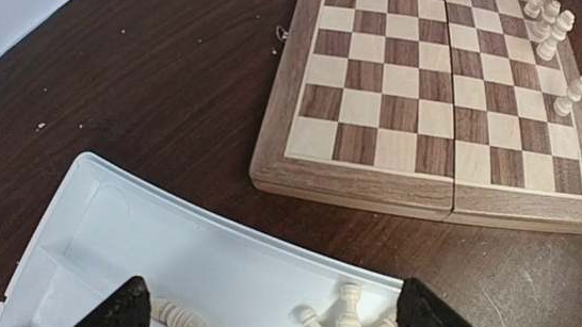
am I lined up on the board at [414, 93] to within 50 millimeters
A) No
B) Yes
A)

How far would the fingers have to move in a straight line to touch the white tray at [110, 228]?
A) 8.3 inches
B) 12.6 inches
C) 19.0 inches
A)

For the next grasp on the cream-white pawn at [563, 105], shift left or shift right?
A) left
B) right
B)

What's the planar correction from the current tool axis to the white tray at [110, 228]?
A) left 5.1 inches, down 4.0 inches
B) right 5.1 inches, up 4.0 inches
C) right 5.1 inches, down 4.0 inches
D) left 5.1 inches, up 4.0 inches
A)

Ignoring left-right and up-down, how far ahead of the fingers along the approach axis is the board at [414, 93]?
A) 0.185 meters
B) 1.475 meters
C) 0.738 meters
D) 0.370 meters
A)

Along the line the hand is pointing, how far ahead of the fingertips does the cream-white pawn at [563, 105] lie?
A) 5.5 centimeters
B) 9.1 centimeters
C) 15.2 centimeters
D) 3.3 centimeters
C)

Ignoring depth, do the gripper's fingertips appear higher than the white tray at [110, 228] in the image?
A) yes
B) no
B)

